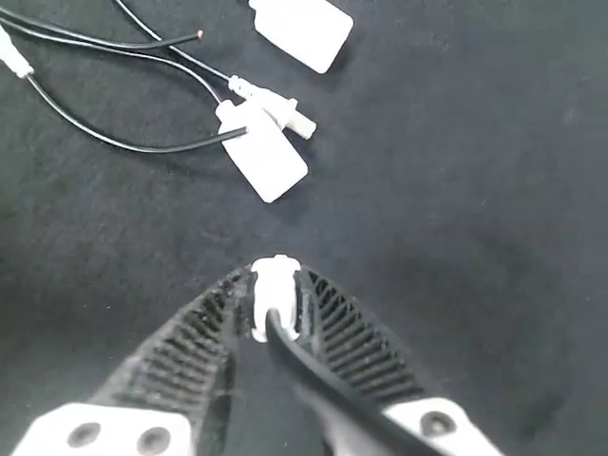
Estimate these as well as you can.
Input: The white block at 301,28 is further than the small white plug at 279,275 by how much? Roughly is fine.
Output: 11 cm
Input: Work out which of the point at 435,343 and the flat white plug at 263,157 is closer to the camera.
Output: The flat white plug at 263,157
Input: In this picture, how far from the camera is the point at 564,277? Roughly is fine.
Output: 28 cm
Input: Estimate the camera's range to the point at 486,255. Roughly is fine.
Output: 27 cm
Input: the depth at the point at 324,32? Roughly is fine.
Output: 23 cm
Input: Find the distance between the flat white plug at 263,157 and the small white plug at 279,275. Roughly is fine.
Output: 11 cm
Input: Tell me whether the point at 394,156 is closer to the camera than the point at 135,313. Answer yes or no.
Output: No
